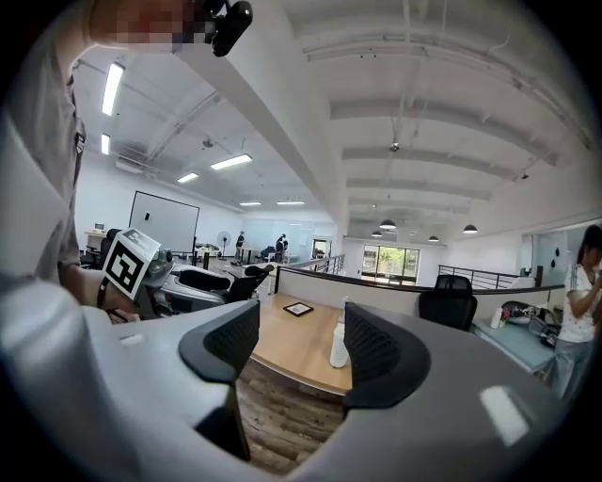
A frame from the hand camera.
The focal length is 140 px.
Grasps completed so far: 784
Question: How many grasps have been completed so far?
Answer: So far, 784 grasps have been completed.

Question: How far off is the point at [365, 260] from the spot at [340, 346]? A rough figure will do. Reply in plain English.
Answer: The distance of the spot at [340, 346] from the point at [365, 260] is about 5.9 m.

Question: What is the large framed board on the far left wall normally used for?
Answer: It is normally used for writing and drawing on with markers.

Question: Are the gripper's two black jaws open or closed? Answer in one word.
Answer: Open

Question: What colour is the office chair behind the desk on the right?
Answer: The office chair is black.

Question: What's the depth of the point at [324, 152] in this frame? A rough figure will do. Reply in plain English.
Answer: In camera coordinates, the point at [324, 152] has a depth of 2.1 m.

